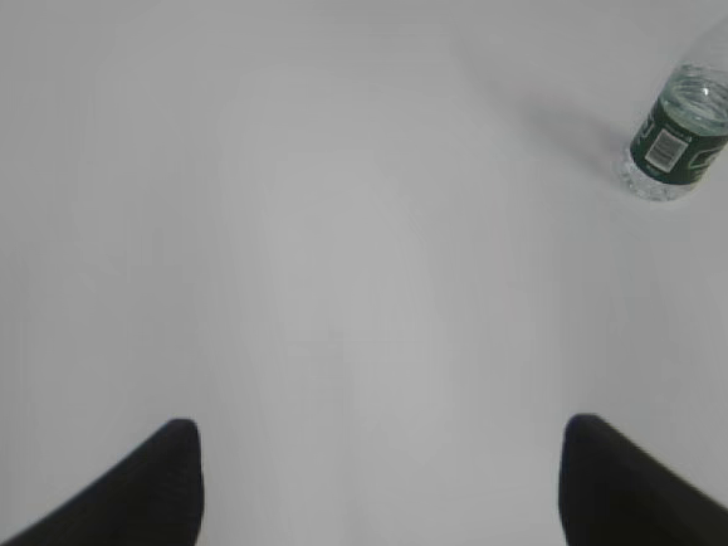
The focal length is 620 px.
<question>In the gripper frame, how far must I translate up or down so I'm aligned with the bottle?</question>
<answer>up: 4.6 cm</answer>
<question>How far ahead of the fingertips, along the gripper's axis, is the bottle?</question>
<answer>33.8 cm</answer>
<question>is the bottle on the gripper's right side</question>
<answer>yes</answer>
